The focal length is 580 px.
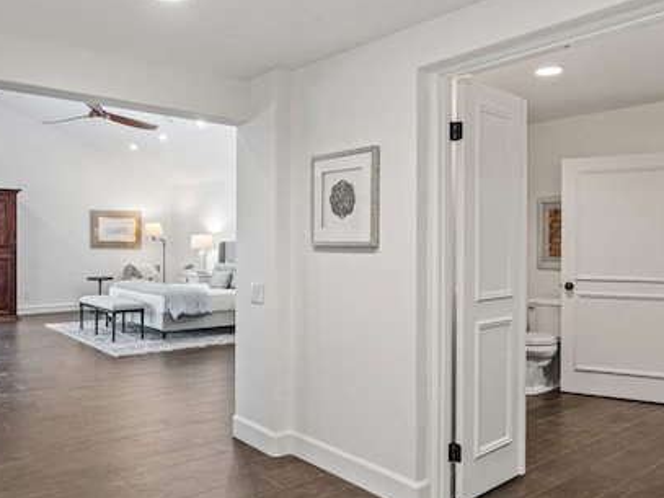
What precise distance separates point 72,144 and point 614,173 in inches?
358

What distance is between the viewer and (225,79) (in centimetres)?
354

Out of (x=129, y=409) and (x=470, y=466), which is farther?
(x=129, y=409)

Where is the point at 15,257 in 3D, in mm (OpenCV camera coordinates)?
(-5201, 134, 9168)

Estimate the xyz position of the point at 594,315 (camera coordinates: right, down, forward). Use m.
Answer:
(2.21, 0.57, 5.05)

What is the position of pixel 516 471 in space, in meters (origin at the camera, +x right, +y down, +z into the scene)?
(1.00, 1.22, 3.22)

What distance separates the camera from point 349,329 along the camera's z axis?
124 inches

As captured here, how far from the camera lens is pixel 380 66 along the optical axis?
9.77 feet

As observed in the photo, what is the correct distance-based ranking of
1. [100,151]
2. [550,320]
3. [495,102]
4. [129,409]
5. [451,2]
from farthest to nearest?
[100,151] > [550,320] > [129,409] > [495,102] > [451,2]

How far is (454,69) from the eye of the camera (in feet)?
9.07

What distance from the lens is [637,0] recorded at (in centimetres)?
210

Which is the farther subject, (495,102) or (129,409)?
(129,409)

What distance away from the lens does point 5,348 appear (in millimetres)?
6665

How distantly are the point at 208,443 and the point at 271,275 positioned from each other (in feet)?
3.90

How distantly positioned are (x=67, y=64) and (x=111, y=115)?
4.28 meters

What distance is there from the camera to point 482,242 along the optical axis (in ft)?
9.77

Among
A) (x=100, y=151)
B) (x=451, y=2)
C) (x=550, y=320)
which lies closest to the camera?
(x=451, y=2)

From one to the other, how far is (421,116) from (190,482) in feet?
7.34

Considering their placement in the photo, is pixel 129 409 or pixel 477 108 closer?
pixel 477 108

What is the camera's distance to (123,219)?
1113cm

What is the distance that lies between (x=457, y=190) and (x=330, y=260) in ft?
2.67

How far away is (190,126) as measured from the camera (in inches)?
341

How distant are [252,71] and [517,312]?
2055mm
